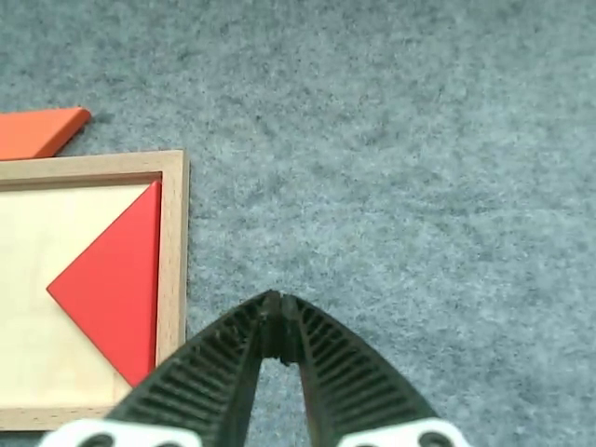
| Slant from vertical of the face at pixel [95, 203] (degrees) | 89 |
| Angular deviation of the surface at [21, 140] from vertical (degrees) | 89 |
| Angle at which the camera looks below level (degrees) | 76 |
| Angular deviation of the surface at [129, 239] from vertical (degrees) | 89 |
